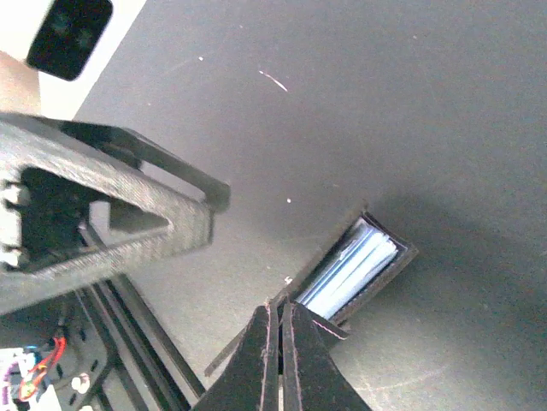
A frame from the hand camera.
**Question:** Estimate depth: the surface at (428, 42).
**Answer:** 22.4 cm.

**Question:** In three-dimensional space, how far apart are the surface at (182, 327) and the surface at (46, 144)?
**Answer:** 19.1 cm.

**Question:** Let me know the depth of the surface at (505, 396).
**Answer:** 14.9 cm.

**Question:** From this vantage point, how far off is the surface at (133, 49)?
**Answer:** 45.5 cm.

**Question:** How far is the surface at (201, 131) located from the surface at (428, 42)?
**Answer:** 20.2 cm.

